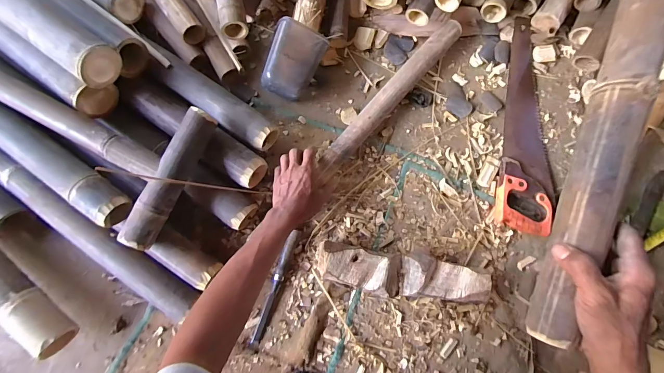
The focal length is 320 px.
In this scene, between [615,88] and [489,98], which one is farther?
[489,98]

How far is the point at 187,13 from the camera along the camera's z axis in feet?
2.167

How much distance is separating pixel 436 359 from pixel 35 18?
94.2 centimetres

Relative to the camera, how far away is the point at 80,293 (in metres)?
0.650

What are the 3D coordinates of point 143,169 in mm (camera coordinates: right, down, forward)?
(-328, -30, 555)

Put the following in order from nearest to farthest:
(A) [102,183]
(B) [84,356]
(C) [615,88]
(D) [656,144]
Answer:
(C) [615,88]
(A) [102,183]
(B) [84,356]
(D) [656,144]

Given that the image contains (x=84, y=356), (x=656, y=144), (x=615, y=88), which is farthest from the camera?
(x=656, y=144)

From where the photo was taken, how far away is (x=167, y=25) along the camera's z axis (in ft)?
2.298

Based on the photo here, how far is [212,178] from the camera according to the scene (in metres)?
0.653

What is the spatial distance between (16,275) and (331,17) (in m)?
0.829

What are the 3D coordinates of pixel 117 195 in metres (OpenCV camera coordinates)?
(-0.376, 0.016, 0.557)

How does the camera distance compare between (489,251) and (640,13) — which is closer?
(640,13)

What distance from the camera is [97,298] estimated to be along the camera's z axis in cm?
64.1

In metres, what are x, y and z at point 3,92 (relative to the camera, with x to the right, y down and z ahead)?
(-0.600, -0.172, 0.581)

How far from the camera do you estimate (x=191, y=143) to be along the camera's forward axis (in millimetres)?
564

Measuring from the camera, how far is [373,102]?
2.244ft

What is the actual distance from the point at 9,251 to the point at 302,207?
0.588 metres

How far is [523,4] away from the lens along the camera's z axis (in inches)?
29.34

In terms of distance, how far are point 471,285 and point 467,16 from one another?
0.604 meters

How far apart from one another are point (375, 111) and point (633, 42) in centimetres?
40.4

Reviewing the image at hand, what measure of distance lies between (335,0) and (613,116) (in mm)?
595

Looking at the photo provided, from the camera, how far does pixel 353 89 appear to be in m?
0.737

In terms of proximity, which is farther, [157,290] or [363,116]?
[363,116]
